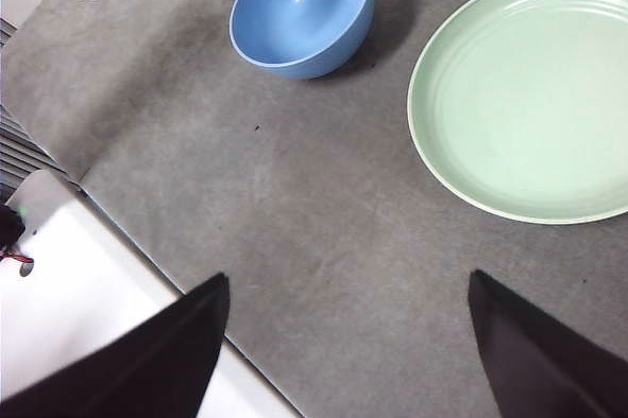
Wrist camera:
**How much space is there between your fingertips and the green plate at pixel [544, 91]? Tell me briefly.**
282 millimeters.

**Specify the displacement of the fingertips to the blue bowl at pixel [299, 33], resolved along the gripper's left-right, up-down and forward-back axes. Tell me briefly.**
It's 48 millimeters to the left, 30 millimeters up and 374 millimeters forward.

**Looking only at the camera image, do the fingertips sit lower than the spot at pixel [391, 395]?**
No.

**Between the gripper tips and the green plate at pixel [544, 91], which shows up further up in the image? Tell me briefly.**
The green plate at pixel [544, 91] is further up in the image.

